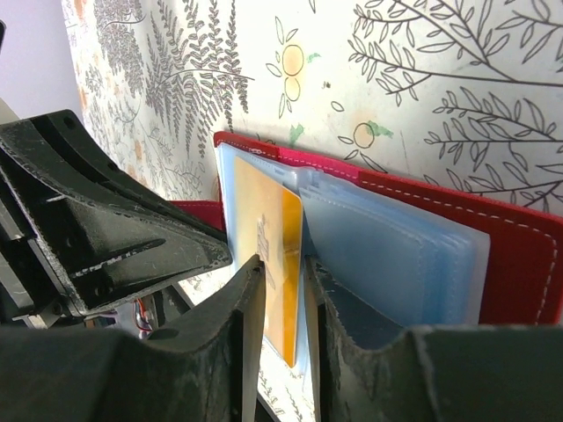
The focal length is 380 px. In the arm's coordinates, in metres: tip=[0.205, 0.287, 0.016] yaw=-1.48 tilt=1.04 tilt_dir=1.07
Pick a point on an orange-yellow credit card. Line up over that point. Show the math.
Orange-yellow credit card: at (266, 204)
Spot straight below the gripper: (289, 260)
Offset right in the image ≈ -0.016 m
Offset up in the image ≈ 0.019 m
Image right, in the arm's axes = (cos(yaw), sin(yaw)) = (cos(-1.48), sin(-1.48)) = (0.091, -0.996)
Image up, in the arm's axes = (-sin(yaw), cos(yaw)) = (0.996, 0.091)
Move = offset right * image right + offset up * image up = -0.016 * (0.091, -0.996) + 0.019 * (0.996, 0.091) = (0.017, 0.018) m
Goal = tip + move = (0.205, 0.287) + (0.017, 0.018) = (0.222, 0.305) m
Distance to move = sqrt(0.017^2 + 0.018^2) = 0.025 m
Lined up before moving (within 0.02 m)? 0.025 >= 0.02, so no
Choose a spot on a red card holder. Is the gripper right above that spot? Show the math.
Red card holder: at (536, 237)
Spot straight below the gripper: (289, 260)
Offset right in the image ≈ 0.080 m
Offset up in the image ≈ 0.037 m
Image right, in the arm's axes = (cos(yaw), sin(yaw)) = (cos(-1.48), sin(-1.48)) = (0.091, -0.996)
Image up, in the arm's axes = (-sin(yaw), cos(yaw)) = (0.996, 0.091)
Move = offset right * image right + offset up * image up = 0.080 * (0.091, -0.996) + 0.037 * (0.996, 0.091) = (0.044, -0.076) m
Goal = tip + move = (0.205, 0.287) + (0.044, -0.076) = (0.249, 0.211) m
Distance to move = sqrt(0.044^2 + (-0.076)^2) = 0.088 m
Lined up (within 0.02 m)? 0.088 >= 0.02, so no
